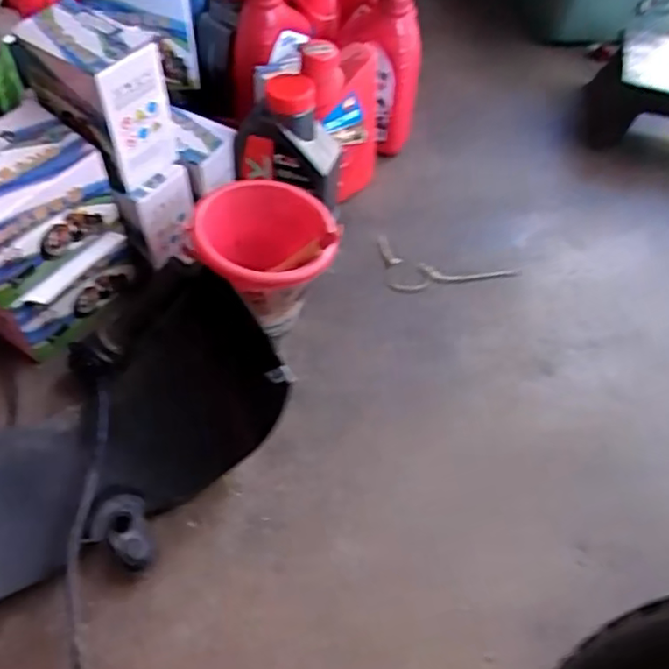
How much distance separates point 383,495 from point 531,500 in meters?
0.151

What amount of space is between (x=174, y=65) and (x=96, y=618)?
2.221 feet

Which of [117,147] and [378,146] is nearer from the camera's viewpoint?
[117,147]

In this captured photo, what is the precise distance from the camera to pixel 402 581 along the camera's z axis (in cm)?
60.6

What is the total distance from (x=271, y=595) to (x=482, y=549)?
20.6 cm

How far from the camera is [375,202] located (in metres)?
0.906

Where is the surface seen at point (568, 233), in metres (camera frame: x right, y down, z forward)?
(0.325, -0.140, 0.895)

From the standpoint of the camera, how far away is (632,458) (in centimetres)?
68.6

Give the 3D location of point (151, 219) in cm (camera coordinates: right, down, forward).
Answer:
(-20.6, -12.9, 72.4)

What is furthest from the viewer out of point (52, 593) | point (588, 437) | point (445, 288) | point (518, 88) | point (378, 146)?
point (518, 88)

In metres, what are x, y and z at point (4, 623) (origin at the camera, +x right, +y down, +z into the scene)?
(-0.285, 0.249, 0.558)

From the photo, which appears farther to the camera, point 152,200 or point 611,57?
point 611,57

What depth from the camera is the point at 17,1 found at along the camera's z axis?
2.537 feet

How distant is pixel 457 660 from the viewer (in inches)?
22.39

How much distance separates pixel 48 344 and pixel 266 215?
0.284m

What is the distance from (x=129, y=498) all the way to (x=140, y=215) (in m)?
0.305

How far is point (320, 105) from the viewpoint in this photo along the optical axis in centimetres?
76.0

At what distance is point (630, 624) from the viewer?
419 mm

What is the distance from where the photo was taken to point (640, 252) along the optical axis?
2.869ft

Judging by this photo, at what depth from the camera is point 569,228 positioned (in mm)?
901

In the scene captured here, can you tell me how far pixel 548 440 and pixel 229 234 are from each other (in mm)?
430

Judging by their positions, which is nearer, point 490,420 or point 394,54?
point 490,420

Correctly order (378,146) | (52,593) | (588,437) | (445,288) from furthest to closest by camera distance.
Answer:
(378,146) > (445,288) > (588,437) > (52,593)
